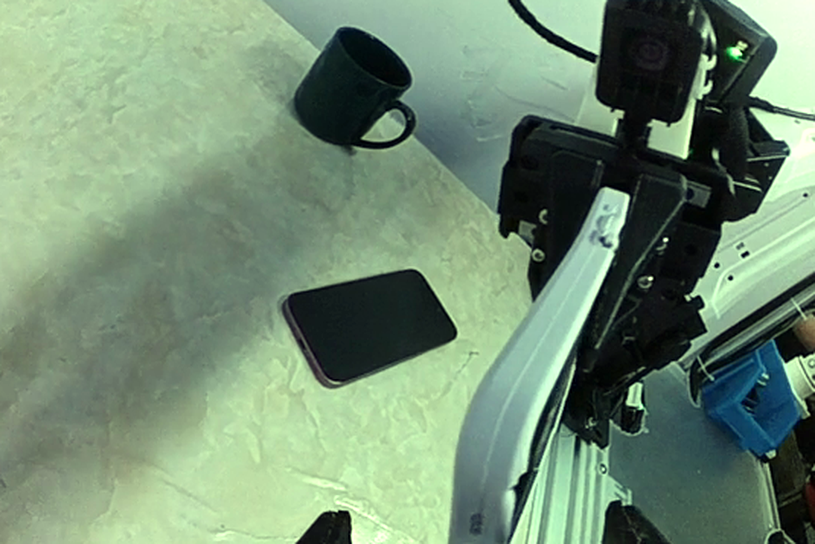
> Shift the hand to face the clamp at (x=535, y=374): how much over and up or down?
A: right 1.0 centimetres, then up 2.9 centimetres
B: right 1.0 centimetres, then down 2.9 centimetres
A
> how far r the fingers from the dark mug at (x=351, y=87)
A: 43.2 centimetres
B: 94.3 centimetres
A
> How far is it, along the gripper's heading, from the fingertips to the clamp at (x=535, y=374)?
1.3 centimetres
